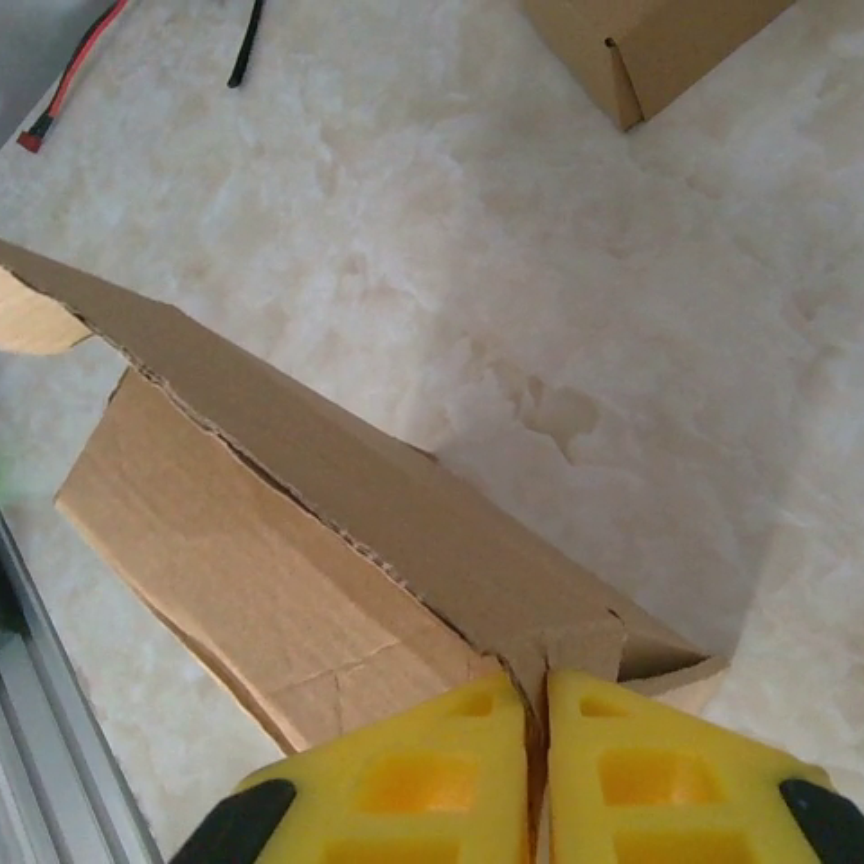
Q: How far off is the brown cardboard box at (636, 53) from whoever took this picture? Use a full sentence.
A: The brown cardboard box at (636, 53) appears at a camera distance of 29.1 cm.
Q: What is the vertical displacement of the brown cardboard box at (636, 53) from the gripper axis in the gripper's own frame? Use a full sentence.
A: On the wrist cam picture, the brown cardboard box at (636, 53) is away from where the fingers aim, vertically, by 9.0 cm up.
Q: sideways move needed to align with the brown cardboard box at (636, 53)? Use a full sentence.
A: The side offset from the fingertips to the brown cardboard box at (636, 53) works out to 4.2 cm right.
